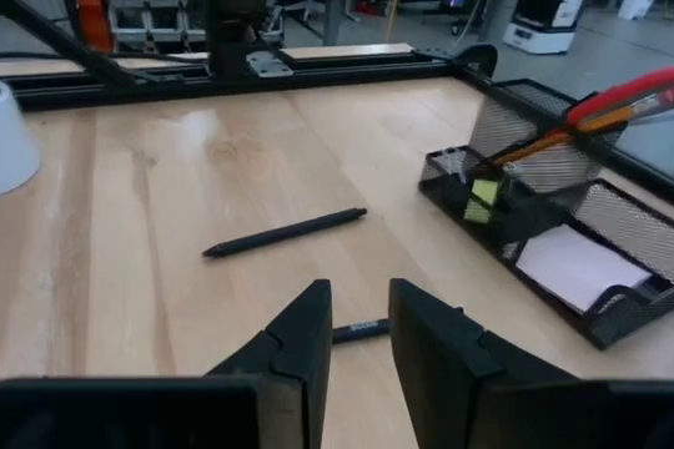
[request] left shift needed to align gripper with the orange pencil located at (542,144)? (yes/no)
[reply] No
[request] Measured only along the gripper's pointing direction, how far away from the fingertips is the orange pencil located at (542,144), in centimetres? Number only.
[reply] 23.7
